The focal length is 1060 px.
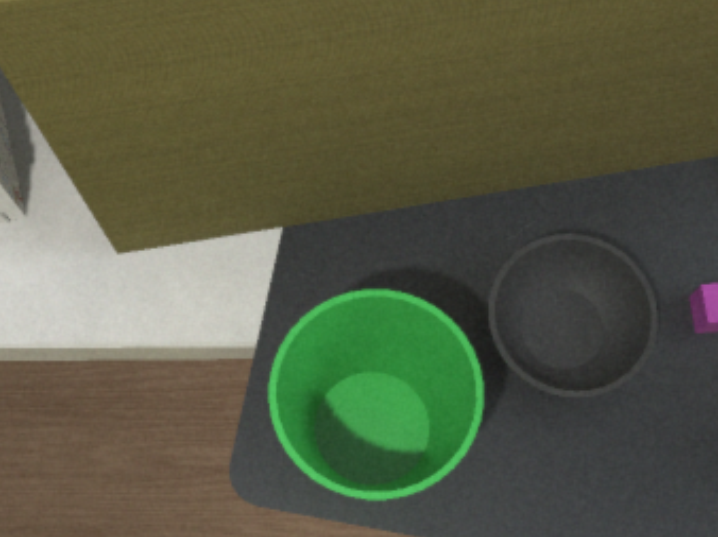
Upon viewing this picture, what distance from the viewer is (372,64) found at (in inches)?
15.91

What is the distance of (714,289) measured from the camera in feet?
1.684

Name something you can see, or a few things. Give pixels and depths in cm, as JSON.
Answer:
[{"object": "bowl", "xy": [572, 315], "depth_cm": 52.4}]

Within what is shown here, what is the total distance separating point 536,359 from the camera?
516mm

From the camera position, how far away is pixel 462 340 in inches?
17.10

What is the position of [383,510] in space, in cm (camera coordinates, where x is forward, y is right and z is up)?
(49.6, 1.2, -11.5)

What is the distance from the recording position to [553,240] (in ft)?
1.673

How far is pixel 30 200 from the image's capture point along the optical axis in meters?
0.546

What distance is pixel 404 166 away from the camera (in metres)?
0.498

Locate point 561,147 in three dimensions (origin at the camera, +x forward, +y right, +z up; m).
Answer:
(0.510, 0.097, 0.058)

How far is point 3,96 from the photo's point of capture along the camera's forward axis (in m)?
0.564
